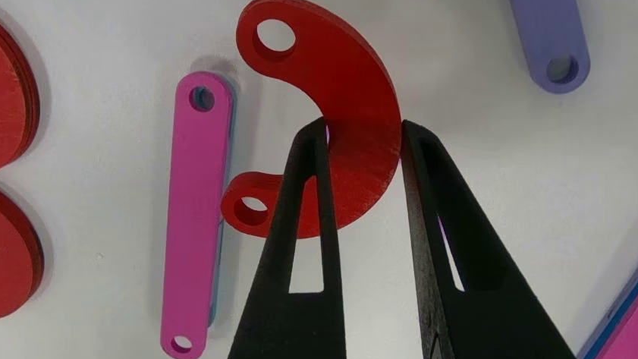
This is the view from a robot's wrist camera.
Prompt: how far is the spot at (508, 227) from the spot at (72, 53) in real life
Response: 18.1 cm

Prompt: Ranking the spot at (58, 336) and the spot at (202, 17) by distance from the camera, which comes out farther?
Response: the spot at (58, 336)

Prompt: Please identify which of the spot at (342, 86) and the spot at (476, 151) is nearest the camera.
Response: the spot at (342, 86)

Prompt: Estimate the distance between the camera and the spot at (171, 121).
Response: 19.2 cm

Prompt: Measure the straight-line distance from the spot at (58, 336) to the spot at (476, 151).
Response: 21.6 cm

